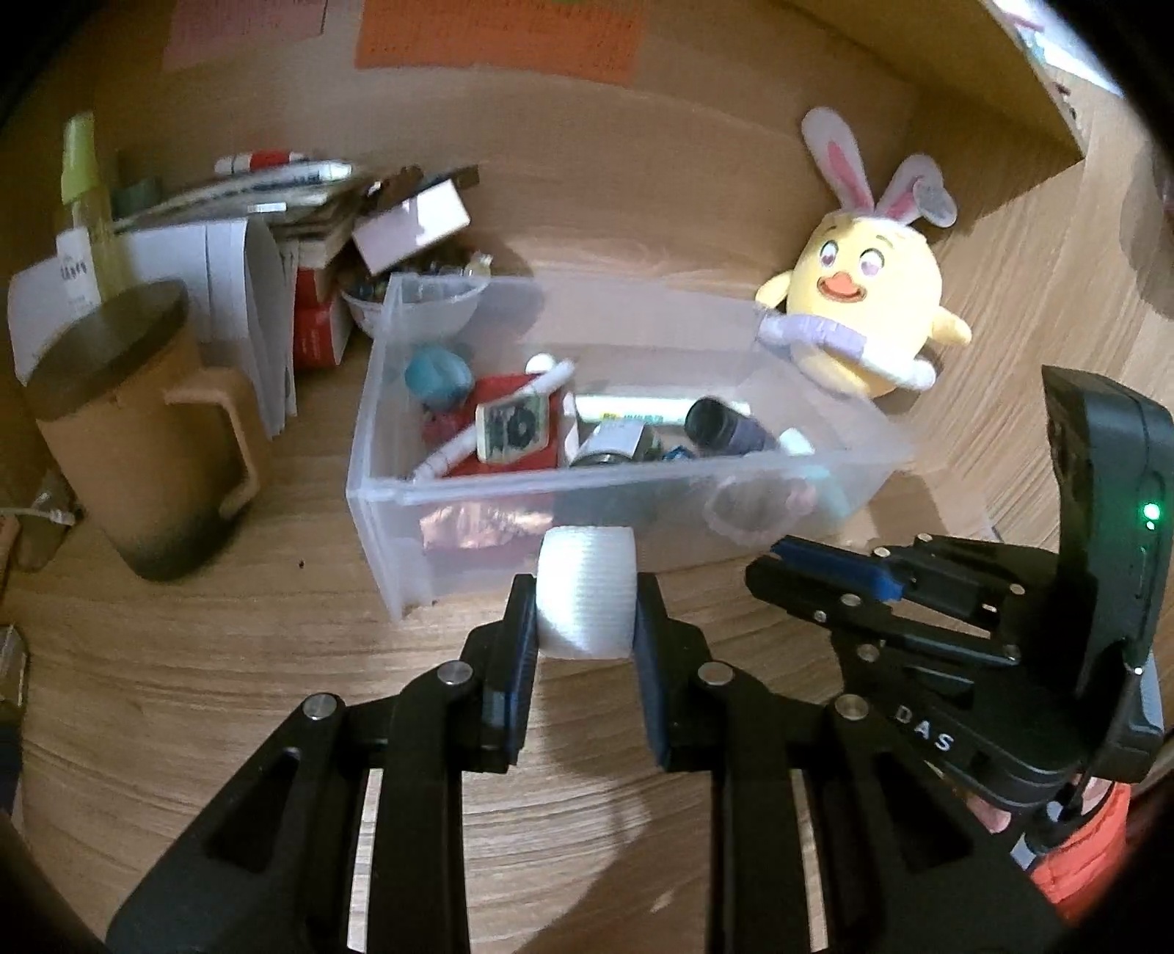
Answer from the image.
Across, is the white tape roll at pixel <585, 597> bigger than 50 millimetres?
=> no
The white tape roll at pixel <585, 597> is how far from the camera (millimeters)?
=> The white tape roll at pixel <585, 597> lies at roughly 107 millimetres from the camera.
